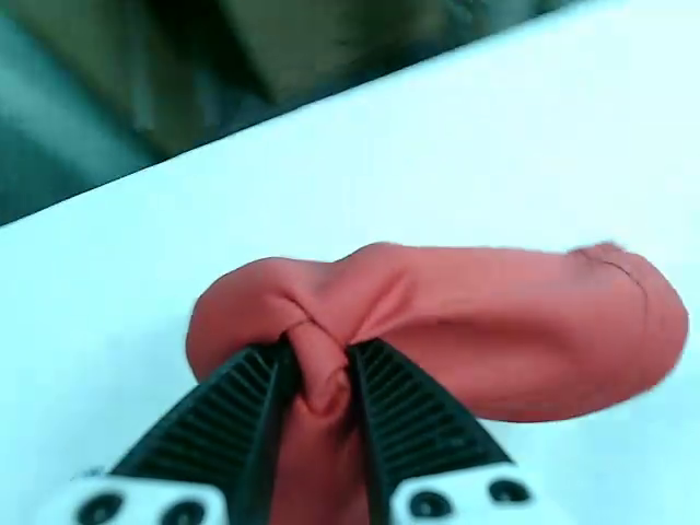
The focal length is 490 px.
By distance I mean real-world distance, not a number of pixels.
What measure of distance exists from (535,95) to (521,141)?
1.88 inches

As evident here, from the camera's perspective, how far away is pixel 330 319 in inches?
4.83

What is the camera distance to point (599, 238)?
0.367 meters

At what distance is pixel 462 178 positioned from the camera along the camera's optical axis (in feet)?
1.350

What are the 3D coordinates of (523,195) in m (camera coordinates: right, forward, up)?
(0.138, 0.394, 0.054)

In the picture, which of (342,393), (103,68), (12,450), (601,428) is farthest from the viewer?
(103,68)

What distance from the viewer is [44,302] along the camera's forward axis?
1.499ft

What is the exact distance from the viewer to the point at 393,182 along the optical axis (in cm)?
42.5

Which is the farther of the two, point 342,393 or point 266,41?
point 266,41

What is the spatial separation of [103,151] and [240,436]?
1221mm

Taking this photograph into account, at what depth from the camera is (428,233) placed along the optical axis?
1.309 ft

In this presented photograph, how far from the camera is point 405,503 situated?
72mm

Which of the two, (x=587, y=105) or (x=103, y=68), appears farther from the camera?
(x=103, y=68)

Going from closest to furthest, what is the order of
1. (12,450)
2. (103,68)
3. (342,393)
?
(342,393) → (12,450) → (103,68)

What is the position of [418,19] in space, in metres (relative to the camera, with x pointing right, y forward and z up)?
(0.169, 1.228, 0.604)

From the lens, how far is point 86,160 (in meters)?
1.109

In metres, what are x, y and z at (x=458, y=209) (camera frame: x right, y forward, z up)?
(0.089, 0.401, 0.044)

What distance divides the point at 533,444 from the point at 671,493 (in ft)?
0.270

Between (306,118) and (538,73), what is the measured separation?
0.694ft

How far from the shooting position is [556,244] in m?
0.373

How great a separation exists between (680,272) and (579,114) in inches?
5.94

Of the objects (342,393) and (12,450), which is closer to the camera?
(342,393)

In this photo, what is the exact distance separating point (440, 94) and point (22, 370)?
0.444 m
